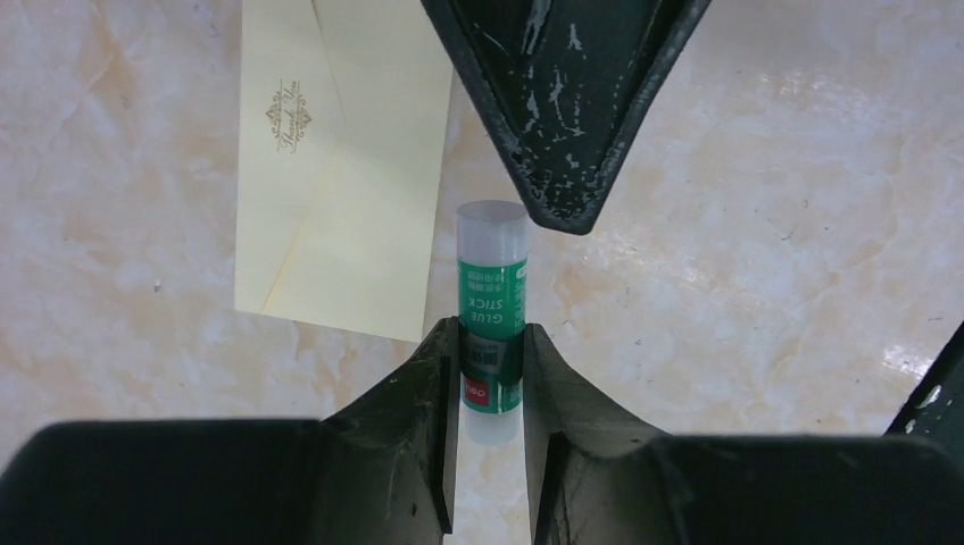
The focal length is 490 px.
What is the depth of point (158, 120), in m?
0.263
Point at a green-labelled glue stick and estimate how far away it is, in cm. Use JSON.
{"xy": [490, 220], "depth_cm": 12.2}
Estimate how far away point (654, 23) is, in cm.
8.0
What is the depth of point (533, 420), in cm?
11.5
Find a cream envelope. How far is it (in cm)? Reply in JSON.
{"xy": [346, 67], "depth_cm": 24.3}
